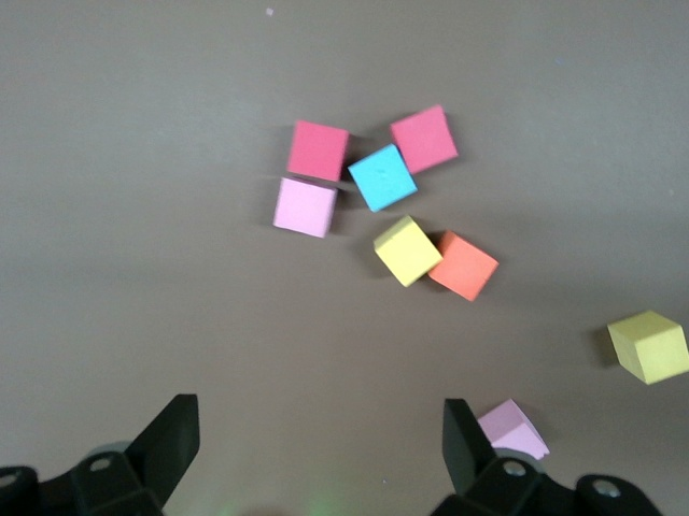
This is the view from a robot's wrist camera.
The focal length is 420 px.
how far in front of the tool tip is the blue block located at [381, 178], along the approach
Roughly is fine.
13 in.
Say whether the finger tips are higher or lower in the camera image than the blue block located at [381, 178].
Lower.
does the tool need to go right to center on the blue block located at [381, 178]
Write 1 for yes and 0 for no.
1
